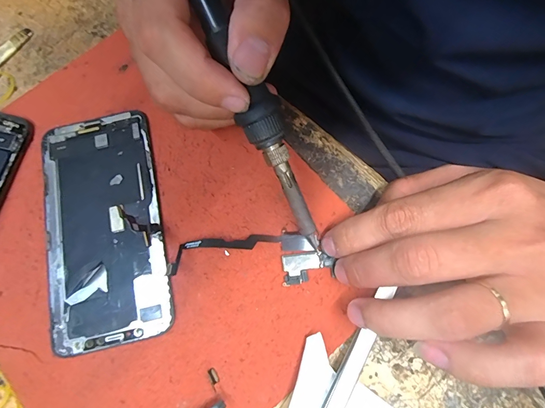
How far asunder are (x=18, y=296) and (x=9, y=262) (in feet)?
0.071

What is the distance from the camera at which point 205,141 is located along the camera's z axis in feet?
0.705

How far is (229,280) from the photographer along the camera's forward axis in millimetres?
191

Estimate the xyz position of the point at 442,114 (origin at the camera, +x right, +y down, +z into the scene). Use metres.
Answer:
(0.157, -0.083, 0.311)

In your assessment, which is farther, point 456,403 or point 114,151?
point 114,151

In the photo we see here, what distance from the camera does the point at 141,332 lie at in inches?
7.20

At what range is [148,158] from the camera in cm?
21.2

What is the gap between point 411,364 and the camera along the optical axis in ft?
0.590

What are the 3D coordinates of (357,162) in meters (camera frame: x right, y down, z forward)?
(0.054, -0.026, 0.213)

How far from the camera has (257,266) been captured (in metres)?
0.194

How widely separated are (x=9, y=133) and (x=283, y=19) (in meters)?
0.190

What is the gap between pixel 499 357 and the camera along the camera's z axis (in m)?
0.126

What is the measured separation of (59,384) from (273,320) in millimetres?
119

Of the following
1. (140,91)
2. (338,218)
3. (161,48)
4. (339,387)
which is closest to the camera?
(161,48)

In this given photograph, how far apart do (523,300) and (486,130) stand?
22.7 centimetres

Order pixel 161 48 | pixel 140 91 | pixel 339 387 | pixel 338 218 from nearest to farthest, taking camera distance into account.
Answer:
pixel 161 48, pixel 339 387, pixel 338 218, pixel 140 91

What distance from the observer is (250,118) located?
0.157 meters

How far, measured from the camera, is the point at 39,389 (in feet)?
0.586

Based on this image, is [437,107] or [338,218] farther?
[437,107]

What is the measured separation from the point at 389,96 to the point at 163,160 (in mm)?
211

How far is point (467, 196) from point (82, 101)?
237 millimetres

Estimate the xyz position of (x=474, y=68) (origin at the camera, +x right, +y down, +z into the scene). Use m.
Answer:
(0.156, -0.105, 0.260)

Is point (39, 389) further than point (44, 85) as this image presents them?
No
